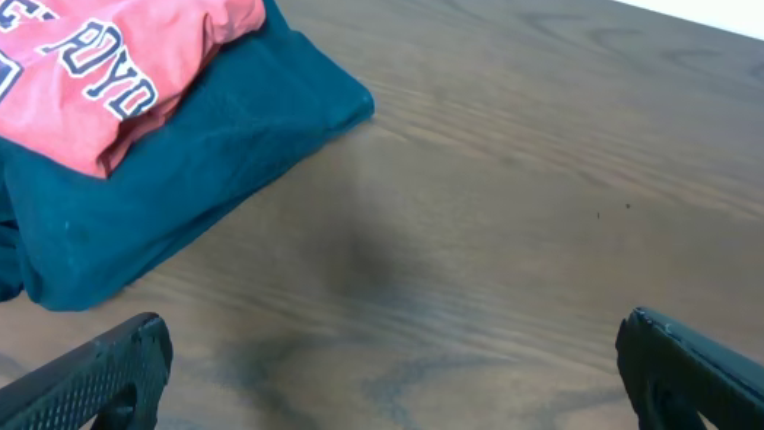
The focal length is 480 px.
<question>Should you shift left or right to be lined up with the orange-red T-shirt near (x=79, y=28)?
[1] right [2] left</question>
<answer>2</answer>
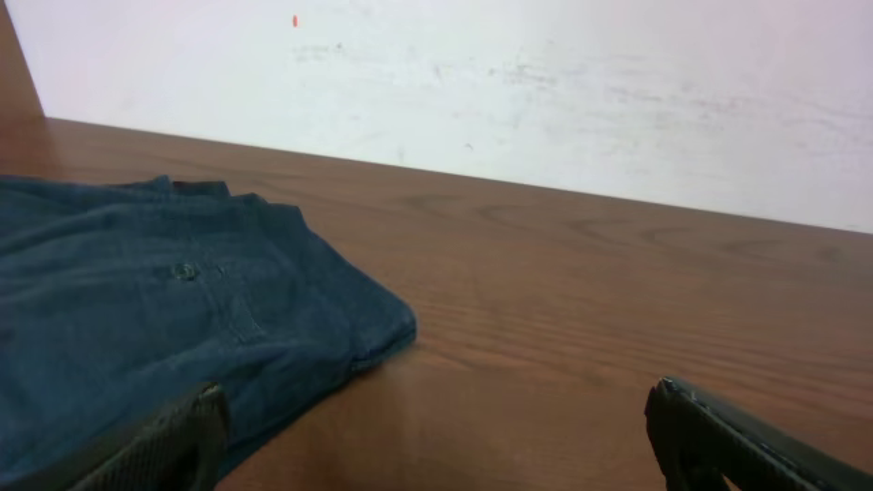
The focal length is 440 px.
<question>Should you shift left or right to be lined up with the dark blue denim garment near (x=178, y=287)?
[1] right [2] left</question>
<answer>2</answer>
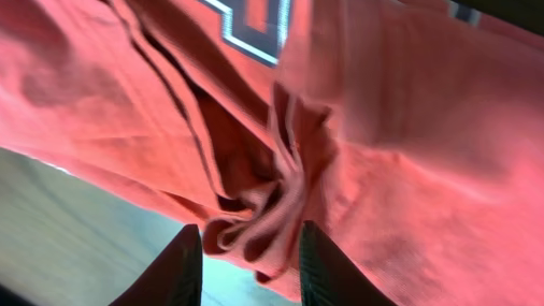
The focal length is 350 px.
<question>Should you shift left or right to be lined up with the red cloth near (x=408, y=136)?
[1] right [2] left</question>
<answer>1</answer>
